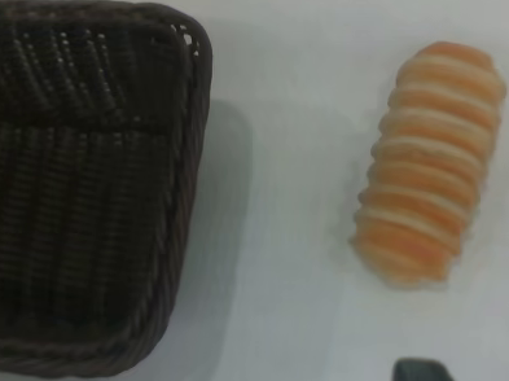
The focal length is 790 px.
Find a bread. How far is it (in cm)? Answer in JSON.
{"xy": [431, 150], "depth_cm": 41.7}
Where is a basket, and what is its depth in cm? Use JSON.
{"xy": [21, 135], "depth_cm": 50.5}
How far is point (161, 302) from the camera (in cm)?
36.2
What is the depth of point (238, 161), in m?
0.487
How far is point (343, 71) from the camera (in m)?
0.500
